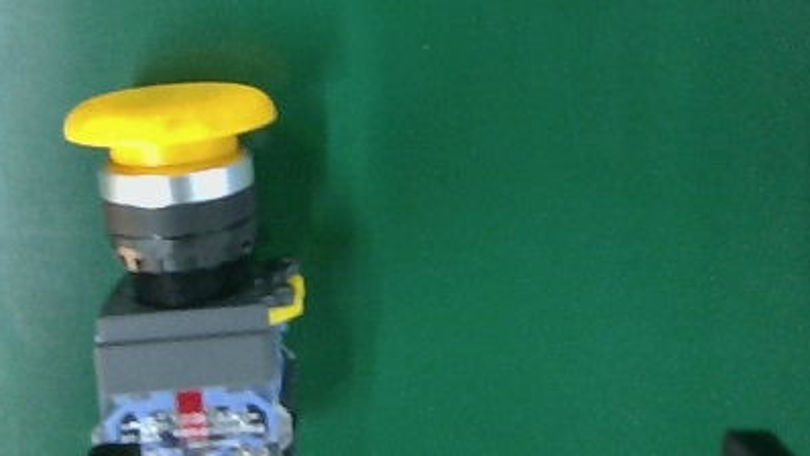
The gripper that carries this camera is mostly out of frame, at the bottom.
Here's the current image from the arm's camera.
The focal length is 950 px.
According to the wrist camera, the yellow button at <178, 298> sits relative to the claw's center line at 0.022 m up.
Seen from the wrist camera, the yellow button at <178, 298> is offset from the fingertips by 0.045 m left.
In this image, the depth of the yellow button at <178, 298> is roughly 0.176 m.
